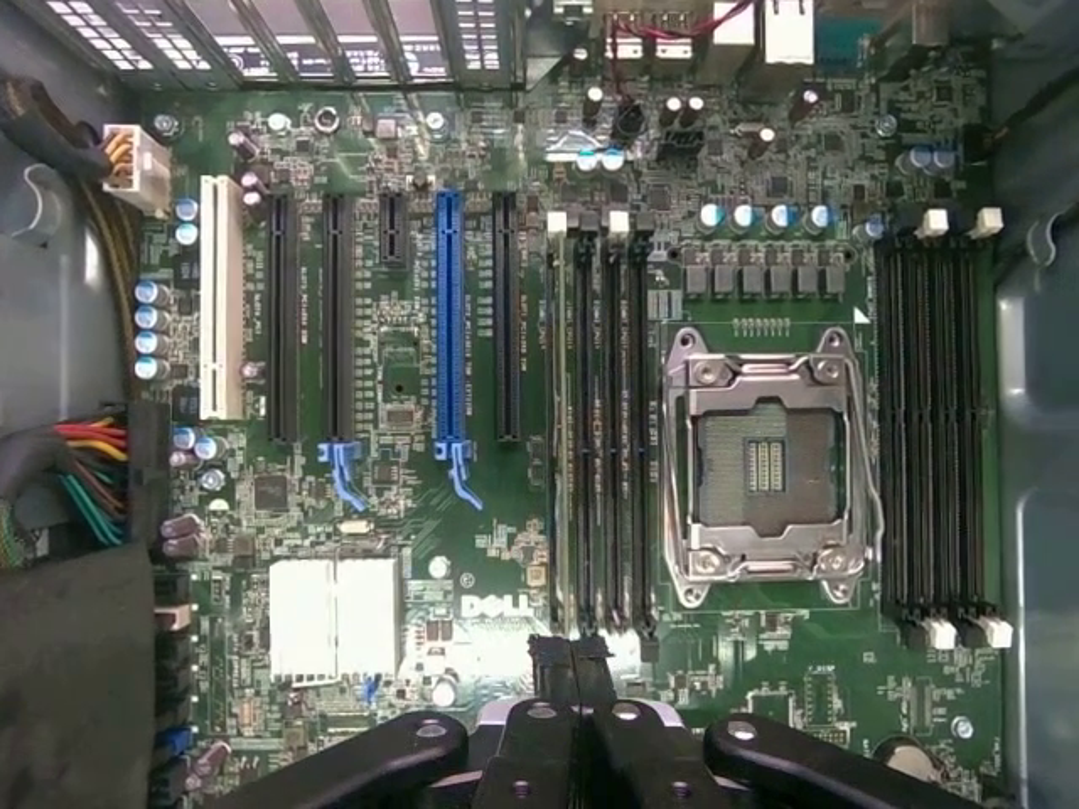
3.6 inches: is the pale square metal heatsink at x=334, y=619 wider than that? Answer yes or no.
No.
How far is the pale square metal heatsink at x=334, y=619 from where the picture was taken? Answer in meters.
0.236 meters.
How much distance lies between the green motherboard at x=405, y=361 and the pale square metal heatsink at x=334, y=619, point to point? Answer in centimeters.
It's about 9.6 centimeters.
